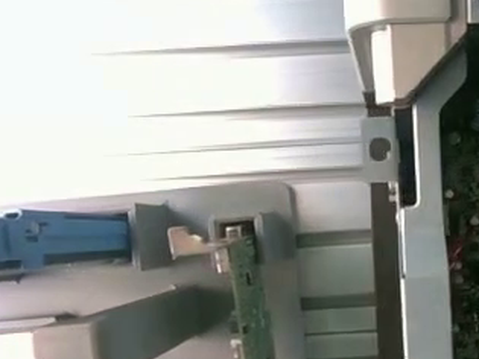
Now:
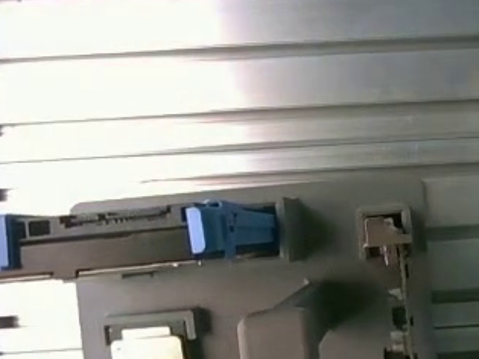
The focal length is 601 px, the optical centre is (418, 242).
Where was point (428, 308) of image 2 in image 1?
[295, 314]
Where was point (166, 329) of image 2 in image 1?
[30, 335]
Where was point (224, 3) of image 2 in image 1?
[91, 8]
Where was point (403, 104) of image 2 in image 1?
[272, 109]
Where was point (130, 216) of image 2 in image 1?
out of view
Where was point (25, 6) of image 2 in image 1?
out of view
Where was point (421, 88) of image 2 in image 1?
[291, 94]
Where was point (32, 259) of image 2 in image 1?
out of view
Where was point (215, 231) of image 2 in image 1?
out of view
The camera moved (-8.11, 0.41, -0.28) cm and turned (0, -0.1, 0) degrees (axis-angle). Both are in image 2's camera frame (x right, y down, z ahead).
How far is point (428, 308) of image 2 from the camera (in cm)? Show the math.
Same point in image 1: (295, 314)
Lens distortion: small
With the camera's turn undone = (295, 314) rotated by (0, 0.1, 0) degrees = (296, 314)
Parallax in x = 296 − 428 = -132 px
Pixels from centre = 296 − 418 = -122 px
Depth = (focal length × move right − pixels from centre × move ahead) / parallax = (601 × (-8.11) − (-122) × (-0.28)) / (-132) = (-4874.11 − 34.16) / (-132) = -4908.27 / (-132) = 37.2 cm
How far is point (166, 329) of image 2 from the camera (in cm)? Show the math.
Same point in image 1: (30, 335)
Lens distortion: too large to triangulate
Depth ≈ 35.6 cm
